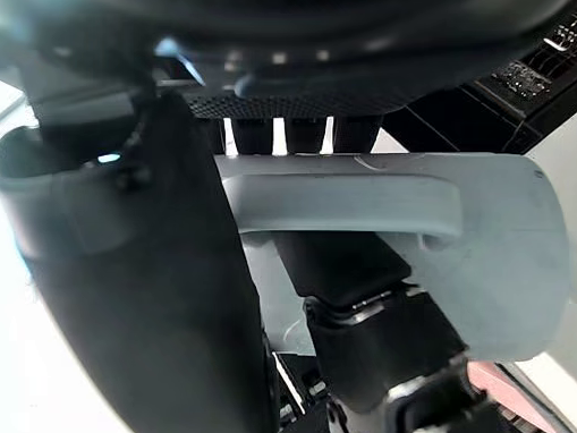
closer to viewer the spot at (x=407, y=184) vs the spot at (x=139, y=305): the spot at (x=139, y=305)
the spot at (x=265, y=179) range from camera: 7.0 centimeters
the spot at (x=427, y=243) distance from viewpoint: 7.8 centimeters
the spot at (x=475, y=185) observed depth: 8.3 centimeters
the spot at (x=243, y=330) depth estimate: 5.4 centimeters
depth of the spot at (x=497, y=294): 7.9 centimeters
the spot at (x=243, y=330)–the spot at (x=475, y=185) distance: 6.5 centimeters
estimated 3D distance, the spot at (x=407, y=184) to the spot at (x=497, y=294): 3.6 centimeters
